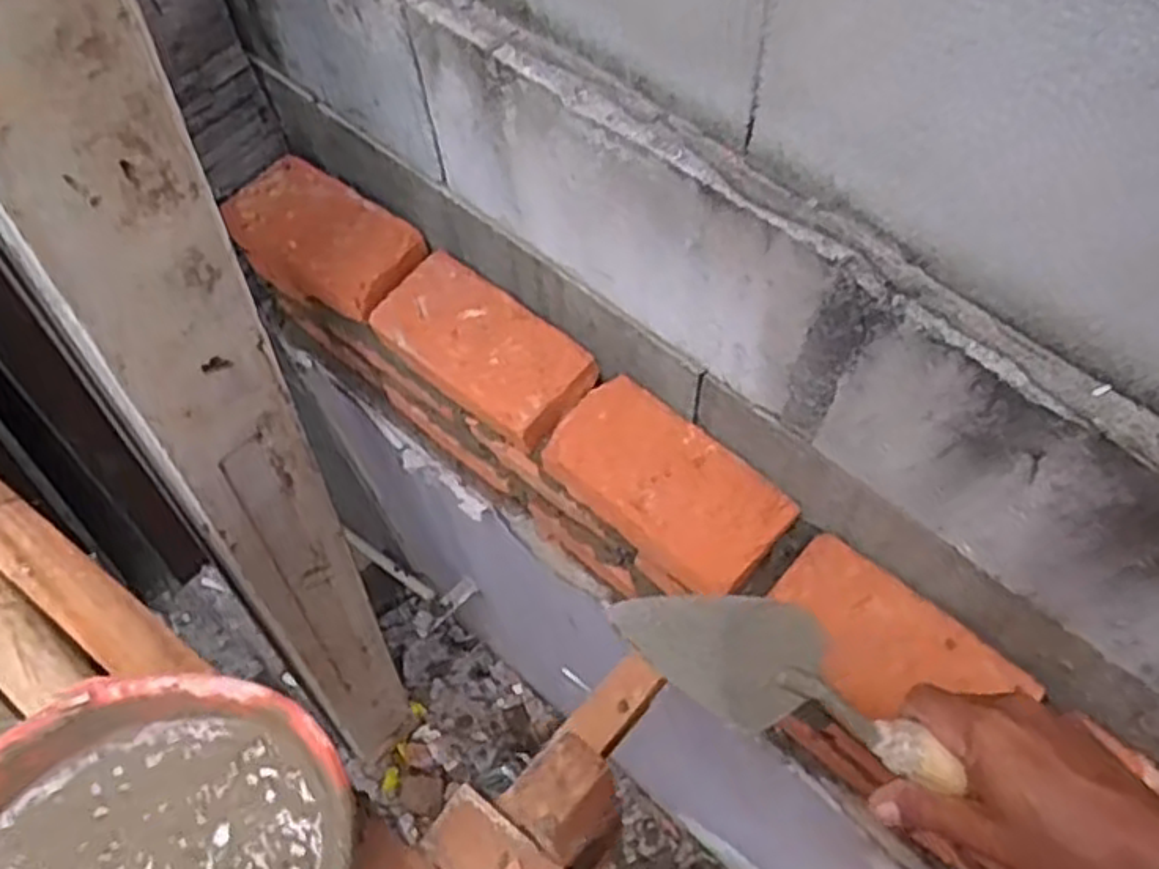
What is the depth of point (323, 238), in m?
0.923
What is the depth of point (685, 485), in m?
0.760
